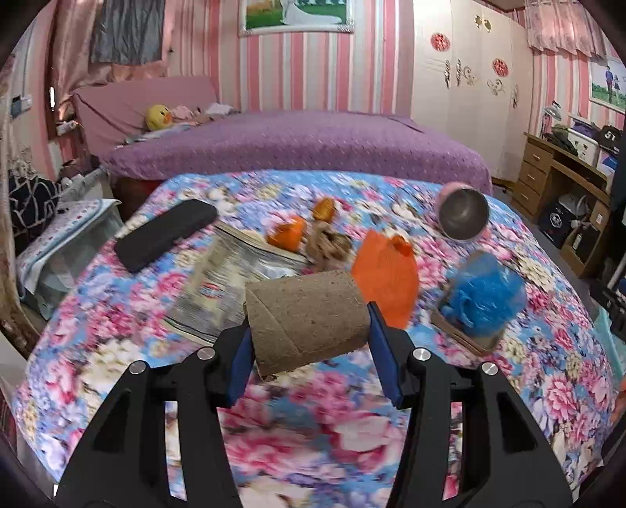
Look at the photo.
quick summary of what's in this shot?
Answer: A black gripper is at a cardboard tube over a floral-covered surface with assorted items on it, in a bedroom with a purple bed, striped walls and a wooden desk.
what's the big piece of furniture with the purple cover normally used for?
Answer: sleeping on
What's the distance to the spot at pixel (195,228) from the camera position (inches)? Tell me briefly.
Answer: Its depth is about 11.5 inches.
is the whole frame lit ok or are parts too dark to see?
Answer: It's evenly lit and bright enough to see everything clearly, apart from the dark lens corners.
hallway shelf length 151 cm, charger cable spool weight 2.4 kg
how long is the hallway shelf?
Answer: 151 cm
Quick one: depth of the flowery blue bedspread at (297,426) (inches)? Tell me briefly.
Answer: That's 4.9 inches.
